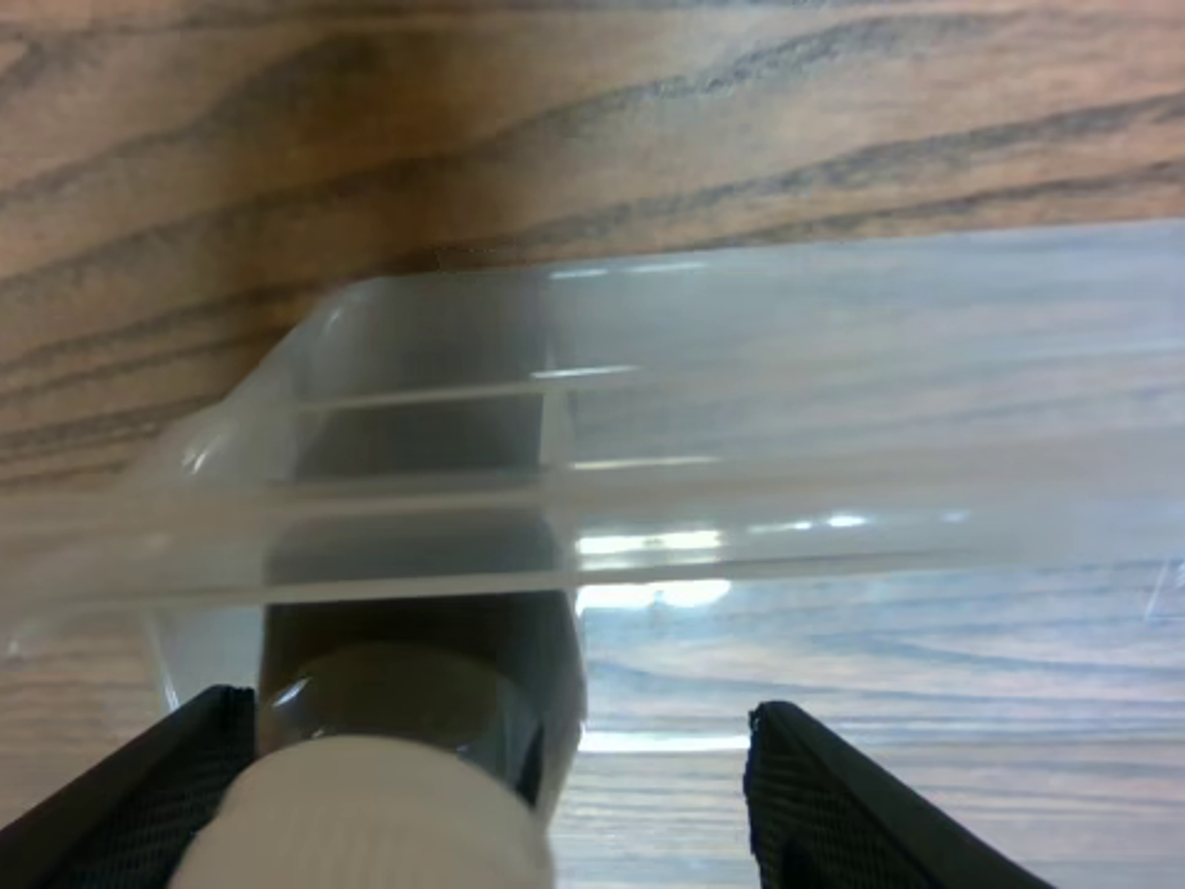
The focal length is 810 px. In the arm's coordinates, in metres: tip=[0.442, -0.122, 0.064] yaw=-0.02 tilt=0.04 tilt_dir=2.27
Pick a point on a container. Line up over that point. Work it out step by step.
Container: at (877, 467)
Where the gripper would land: (503, 474)
Offset right in the picture ≈ 0.072 m
Offset up in the picture ≈ 0.003 m
Picture right, in the arm's axes = (cos(yaw), sin(yaw)) = (cos(-0.02), sin(-0.02)) = (1.000, -0.020)
Picture up, in the arm's axes = (-sin(yaw), cos(yaw)) = (0.020, 1.000)
Move = offset right × picture right + offset up × picture up = 0.072 × (1.000, -0.020) + 0.003 × (0.020, 1.000) = (0.072, 0.002) m
New position = tip + move = (0.442, -0.122) + (0.072, 0.002) = (0.514, -0.120) m
Length of the move = √(0.072² + 0.002²) = 0.072 m
Lined up already (within 0.02 m)? 0.072 ≥ 0.02, so no
